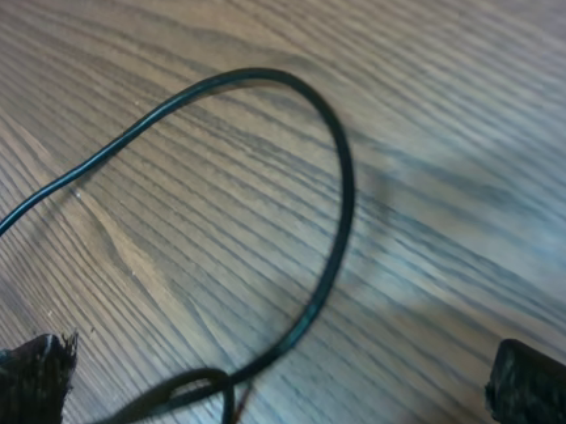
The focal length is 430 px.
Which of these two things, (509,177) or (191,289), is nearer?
(509,177)

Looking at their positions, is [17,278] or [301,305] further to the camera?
[17,278]

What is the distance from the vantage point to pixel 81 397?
218mm

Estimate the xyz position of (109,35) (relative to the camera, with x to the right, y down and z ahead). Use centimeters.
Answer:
(-9.3, -9.5, 22.7)

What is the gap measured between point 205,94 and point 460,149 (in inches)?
4.64

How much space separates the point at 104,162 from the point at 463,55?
17.7 cm

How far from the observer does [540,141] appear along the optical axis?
15.2cm

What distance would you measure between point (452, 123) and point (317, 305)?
0.296ft

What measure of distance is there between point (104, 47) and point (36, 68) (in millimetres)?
50

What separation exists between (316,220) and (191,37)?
0.364 ft

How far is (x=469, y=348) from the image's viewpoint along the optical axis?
156 millimetres

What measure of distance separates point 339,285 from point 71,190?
6.03 inches

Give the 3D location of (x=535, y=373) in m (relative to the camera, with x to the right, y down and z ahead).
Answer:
(0.047, 0.030, 0.079)

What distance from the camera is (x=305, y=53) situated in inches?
7.34

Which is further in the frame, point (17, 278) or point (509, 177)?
point (17, 278)

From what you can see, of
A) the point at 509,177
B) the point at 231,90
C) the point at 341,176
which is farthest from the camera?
the point at 231,90

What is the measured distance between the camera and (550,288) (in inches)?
5.84

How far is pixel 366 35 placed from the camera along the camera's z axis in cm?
17.7

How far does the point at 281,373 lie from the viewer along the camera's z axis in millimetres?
182

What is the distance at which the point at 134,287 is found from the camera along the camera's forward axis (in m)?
0.211

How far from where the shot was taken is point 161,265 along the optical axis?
0.206 metres

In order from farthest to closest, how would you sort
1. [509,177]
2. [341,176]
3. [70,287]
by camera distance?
[70,287]
[341,176]
[509,177]

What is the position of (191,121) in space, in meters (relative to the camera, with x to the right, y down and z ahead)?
(-0.044, -0.044, 0.205)
